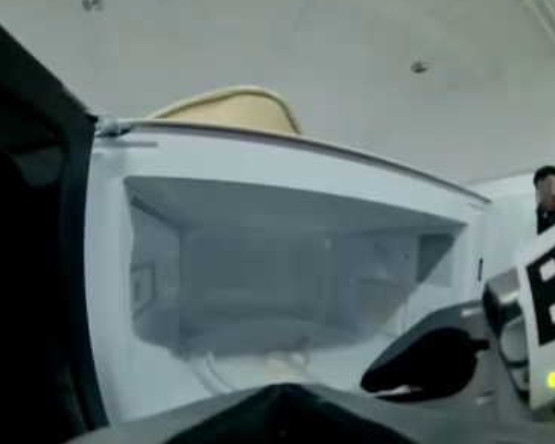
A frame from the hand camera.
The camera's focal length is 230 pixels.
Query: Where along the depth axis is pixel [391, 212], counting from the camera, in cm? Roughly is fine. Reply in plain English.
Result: From the viewpoint of this photo, pixel [391, 212] is 19 centimeters away.
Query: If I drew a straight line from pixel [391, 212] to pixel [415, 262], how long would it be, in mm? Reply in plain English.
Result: The distance from pixel [391, 212] to pixel [415, 262] is 116 millimeters.
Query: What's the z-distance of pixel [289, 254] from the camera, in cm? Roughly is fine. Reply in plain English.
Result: Pixel [289, 254] appears at a camera distance of 41 centimeters.
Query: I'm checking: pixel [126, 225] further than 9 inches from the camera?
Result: No
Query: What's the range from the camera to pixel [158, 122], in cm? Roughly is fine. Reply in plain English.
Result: The depth of pixel [158, 122] is 12 centimeters.
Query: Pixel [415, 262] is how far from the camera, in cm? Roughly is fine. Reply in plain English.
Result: Looking through the camera, pixel [415, 262] is about 26 centimeters away.
